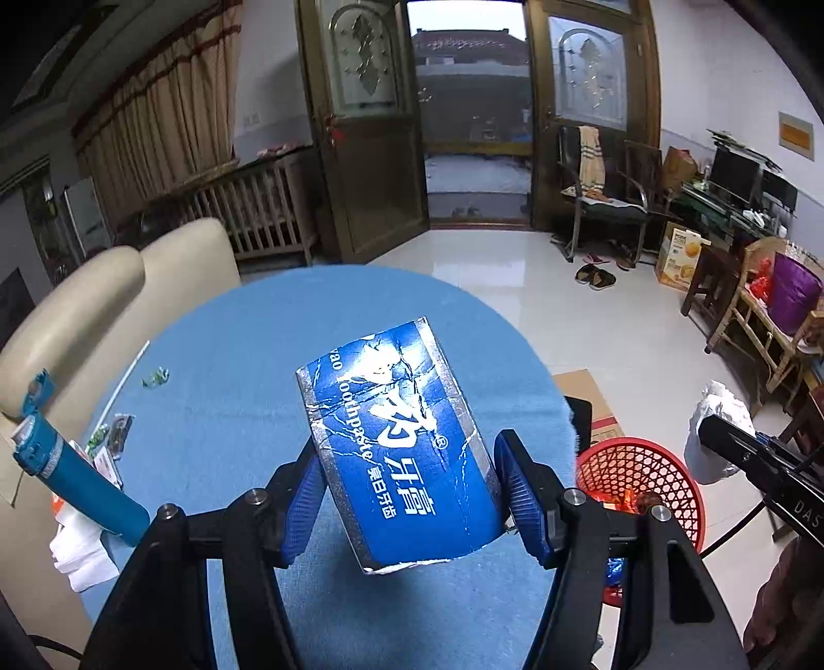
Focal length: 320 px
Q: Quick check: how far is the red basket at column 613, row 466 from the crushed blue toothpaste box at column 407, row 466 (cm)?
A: approx. 44.8cm
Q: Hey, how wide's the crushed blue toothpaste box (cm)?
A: approx. 5.6cm
